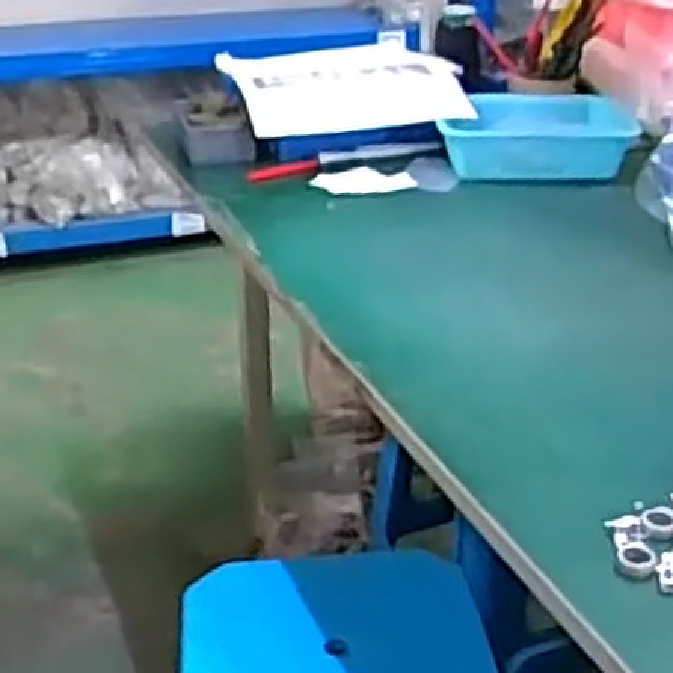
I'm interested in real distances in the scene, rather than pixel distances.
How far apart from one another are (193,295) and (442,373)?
1856mm

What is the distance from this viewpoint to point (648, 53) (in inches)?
58.99

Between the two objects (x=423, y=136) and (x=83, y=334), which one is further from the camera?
(x=83, y=334)

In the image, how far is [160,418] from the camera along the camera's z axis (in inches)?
85.08

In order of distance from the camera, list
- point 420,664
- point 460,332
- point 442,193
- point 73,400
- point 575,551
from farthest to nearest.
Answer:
point 73,400
point 442,193
point 460,332
point 420,664
point 575,551

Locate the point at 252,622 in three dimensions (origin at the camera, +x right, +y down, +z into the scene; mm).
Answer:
(-81, 277, 1103)

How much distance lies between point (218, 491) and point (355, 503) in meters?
0.321

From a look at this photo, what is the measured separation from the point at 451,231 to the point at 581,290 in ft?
0.705

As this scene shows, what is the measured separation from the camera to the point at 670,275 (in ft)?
3.893

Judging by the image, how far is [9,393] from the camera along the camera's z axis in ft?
8.145

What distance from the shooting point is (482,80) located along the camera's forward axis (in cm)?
163.7

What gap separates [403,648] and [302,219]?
1.770 feet

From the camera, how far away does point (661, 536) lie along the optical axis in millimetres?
771

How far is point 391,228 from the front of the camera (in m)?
1.366

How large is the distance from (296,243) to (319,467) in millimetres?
696

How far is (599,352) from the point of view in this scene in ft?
3.558

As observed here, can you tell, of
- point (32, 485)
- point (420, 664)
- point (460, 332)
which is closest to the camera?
point (420, 664)

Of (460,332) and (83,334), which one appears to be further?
(83,334)

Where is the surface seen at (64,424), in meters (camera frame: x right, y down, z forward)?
(-0.515, 0.168, 2.205)

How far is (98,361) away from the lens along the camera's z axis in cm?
257.7

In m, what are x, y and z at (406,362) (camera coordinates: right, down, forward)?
(0.066, 0.025, 1.068)

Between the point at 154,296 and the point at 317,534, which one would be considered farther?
the point at 154,296

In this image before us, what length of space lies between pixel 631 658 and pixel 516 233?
754 mm
